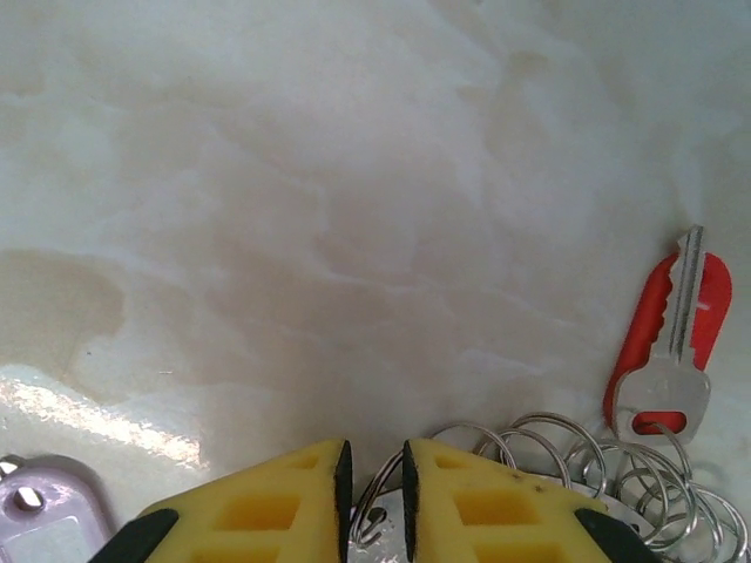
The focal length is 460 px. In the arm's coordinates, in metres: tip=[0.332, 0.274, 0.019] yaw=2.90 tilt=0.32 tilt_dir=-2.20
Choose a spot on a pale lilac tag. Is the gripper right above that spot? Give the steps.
Pale lilac tag: at (28, 500)
Spot straight below the gripper: (372, 436)
Error right in the image ≈ -0.071 m
Error up in the image ≈ -0.008 m
Image right, in the arm's axes = (cos(yaw), sin(yaw)) = (cos(2.90), sin(2.90)) = (-0.971, 0.239)
Image up, in the arm's axes = (-sin(yaw), cos(yaw)) = (-0.239, -0.971)
Move = error right × image right + error up × image up = -0.071 × (-0.971, 0.239) + (-0.008) × (-0.239, -0.971) = (0.071, -0.009) m
New position = tip + move = (0.332, 0.274) + (0.071, -0.009) = (0.403, 0.265) m
Length of the move = √(0.071² + (-0.009)²) = 0.072 m
Lined up (within 0.02 m)? 0.072 ≥ 0.02, so no
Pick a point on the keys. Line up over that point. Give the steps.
Keys: at (642, 333)
Spot straight below the gripper: (372, 436)
Error right in the image ≈ 0.064 m
Error up in the image ≈ 0.022 m
Image right, in the arm's axes = (cos(yaw), sin(yaw)) = (cos(2.90), sin(2.90)) = (-0.971, 0.239)
Image up, in the arm's axes = (-sin(yaw), cos(yaw)) = (-0.239, -0.971)
Move = error right × image right + error up × image up = 0.064 × (-0.971, 0.239) + 0.022 × (-0.239, -0.971) = (-0.067, -0.006) m
New position = tip + move = (0.332, 0.274) + (-0.067, -0.006) = (0.265, 0.268) m
Length of the move = √((-0.067)² + (-0.006)²) = 0.067 m
Lined up before moving (within 0.02 m)? 0.067 ≥ 0.02, so no
